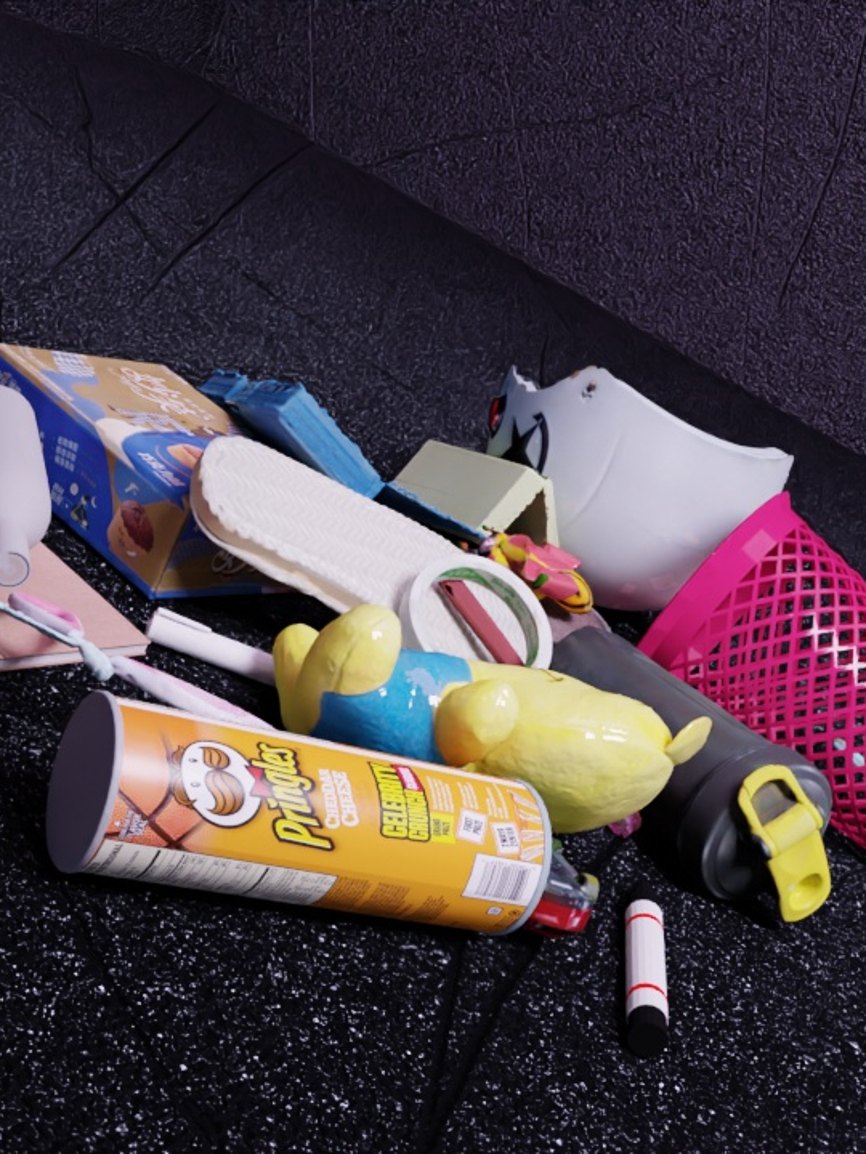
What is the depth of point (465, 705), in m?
0.730
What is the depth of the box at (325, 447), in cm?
105.6
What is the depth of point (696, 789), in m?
0.848
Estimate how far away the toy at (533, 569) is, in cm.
101.4
